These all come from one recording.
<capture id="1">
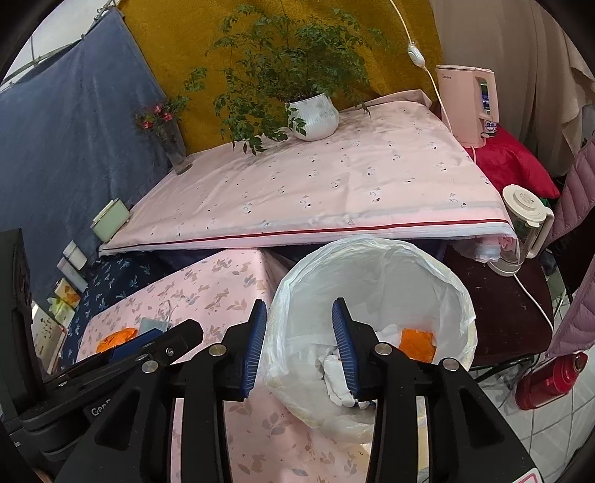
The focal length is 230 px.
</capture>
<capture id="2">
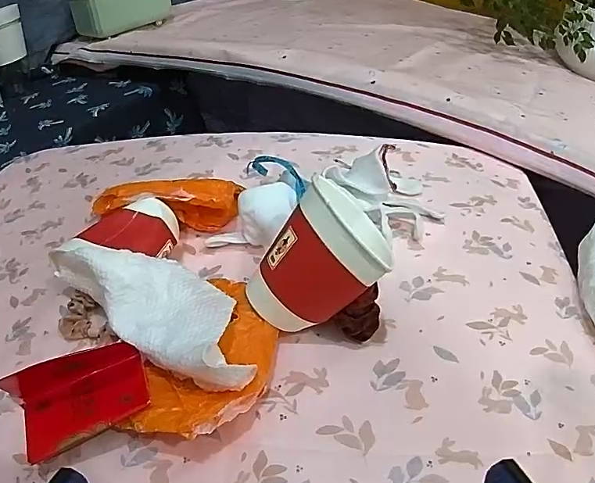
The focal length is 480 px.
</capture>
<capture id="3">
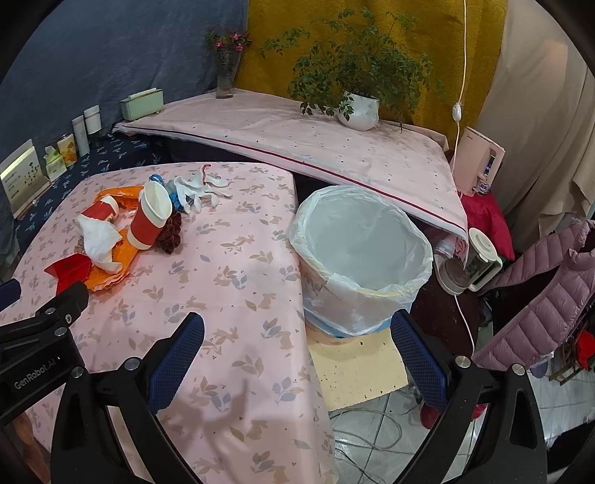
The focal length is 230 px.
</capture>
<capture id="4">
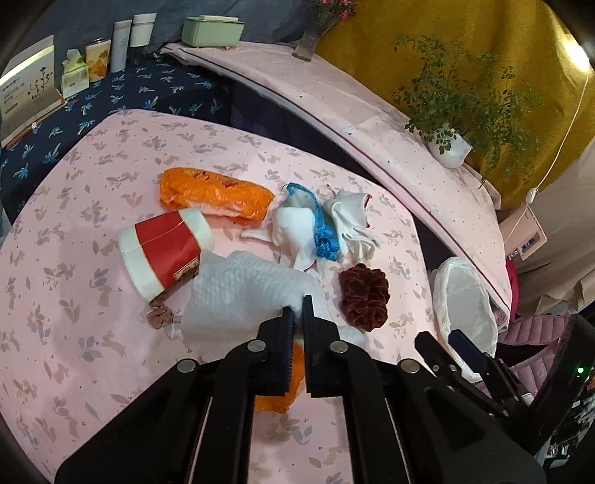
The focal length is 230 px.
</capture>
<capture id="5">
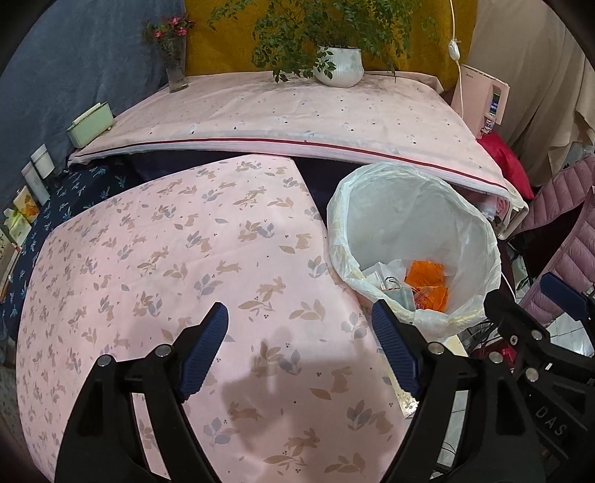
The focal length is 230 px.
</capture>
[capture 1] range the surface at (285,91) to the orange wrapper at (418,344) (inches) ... 29.6
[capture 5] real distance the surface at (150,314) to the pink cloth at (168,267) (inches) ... 2.5
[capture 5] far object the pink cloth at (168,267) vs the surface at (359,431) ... pink cloth at (168,267)
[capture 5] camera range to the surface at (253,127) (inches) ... 15.0
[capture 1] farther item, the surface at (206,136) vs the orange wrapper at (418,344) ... surface at (206,136)
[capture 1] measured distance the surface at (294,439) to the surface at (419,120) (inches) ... 30.4
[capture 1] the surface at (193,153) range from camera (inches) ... 43.9
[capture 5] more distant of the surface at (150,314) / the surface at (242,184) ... surface at (242,184)
